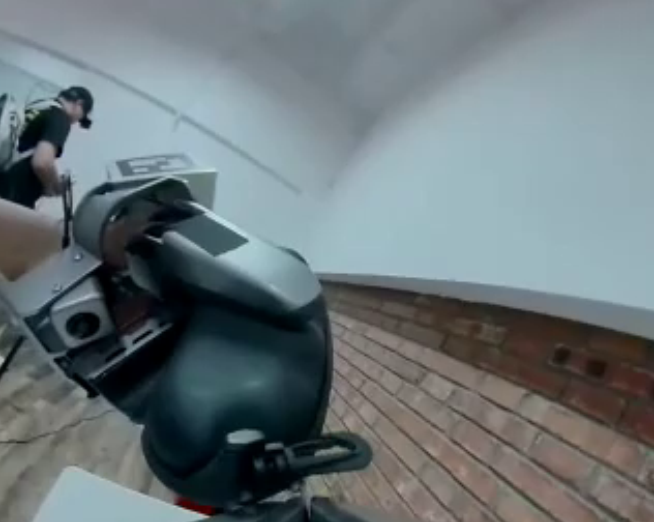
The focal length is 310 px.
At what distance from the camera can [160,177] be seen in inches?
6.64

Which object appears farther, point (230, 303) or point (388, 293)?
point (388, 293)

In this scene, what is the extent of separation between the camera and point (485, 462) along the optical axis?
1.580 ft

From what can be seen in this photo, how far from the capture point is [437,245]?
0.856 meters

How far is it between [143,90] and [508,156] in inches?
113.42

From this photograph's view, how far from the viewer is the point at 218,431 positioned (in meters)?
0.091

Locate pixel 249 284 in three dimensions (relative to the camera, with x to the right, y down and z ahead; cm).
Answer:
(-3.1, 0.9, 12.1)

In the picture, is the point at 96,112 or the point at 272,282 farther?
the point at 96,112

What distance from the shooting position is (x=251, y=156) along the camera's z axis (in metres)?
2.717

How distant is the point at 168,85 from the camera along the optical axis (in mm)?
2513

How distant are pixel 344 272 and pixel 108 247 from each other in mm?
1217

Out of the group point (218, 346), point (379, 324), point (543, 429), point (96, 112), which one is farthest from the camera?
point (96, 112)

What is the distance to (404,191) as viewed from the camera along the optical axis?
1.302m

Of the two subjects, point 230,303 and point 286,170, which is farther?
point 286,170

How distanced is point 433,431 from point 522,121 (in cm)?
90.2

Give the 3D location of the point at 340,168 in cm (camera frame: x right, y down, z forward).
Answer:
(12.5, -85.4, 295.6)

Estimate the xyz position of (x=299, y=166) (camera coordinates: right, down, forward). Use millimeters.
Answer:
(-242, -844, 2838)

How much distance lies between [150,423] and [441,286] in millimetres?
783

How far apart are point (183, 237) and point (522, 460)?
61.9cm

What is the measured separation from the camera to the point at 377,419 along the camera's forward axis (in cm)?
81.0

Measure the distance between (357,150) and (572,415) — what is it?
274.1cm

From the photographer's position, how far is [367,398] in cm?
91.7

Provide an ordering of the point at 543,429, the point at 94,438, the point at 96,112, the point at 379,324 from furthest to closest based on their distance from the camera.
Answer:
1. the point at 96,112
2. the point at 94,438
3. the point at 379,324
4. the point at 543,429
